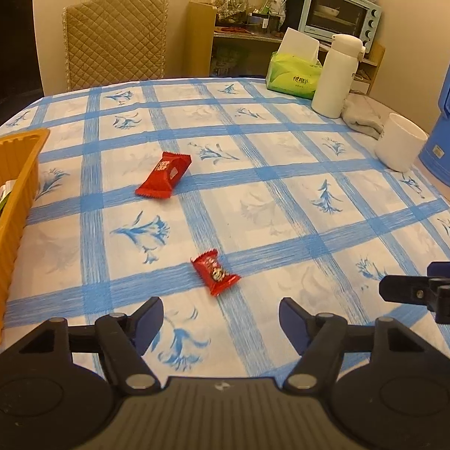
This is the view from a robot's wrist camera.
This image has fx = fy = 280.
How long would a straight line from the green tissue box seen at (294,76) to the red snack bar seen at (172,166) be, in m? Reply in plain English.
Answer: Straight-line distance, the green tissue box seen at (294,76) to the red snack bar seen at (172,166): 0.420 m.
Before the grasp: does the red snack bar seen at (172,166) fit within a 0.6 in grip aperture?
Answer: Nope
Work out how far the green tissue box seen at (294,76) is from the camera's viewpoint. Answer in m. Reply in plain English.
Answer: The distance between the lens and the green tissue box seen at (294,76) is 0.532 m.
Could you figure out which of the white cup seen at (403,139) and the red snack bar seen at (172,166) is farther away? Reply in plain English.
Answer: Seen from the camera, of the white cup seen at (403,139) and the red snack bar seen at (172,166) the further one is the white cup.
